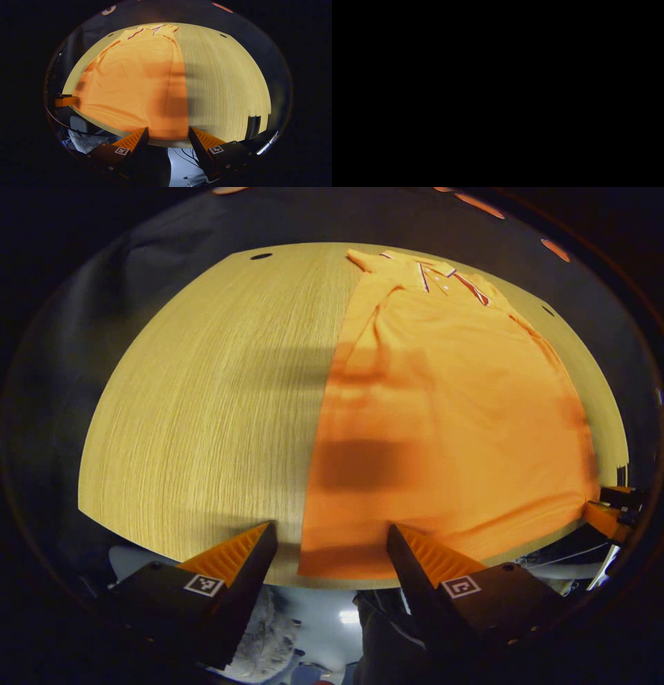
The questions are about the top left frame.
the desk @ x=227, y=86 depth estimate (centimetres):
15.6
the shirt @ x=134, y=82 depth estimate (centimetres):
16.5
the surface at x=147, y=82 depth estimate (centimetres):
16.4
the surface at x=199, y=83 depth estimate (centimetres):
16.2
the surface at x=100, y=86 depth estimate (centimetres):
16.7
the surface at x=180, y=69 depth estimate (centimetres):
17.3
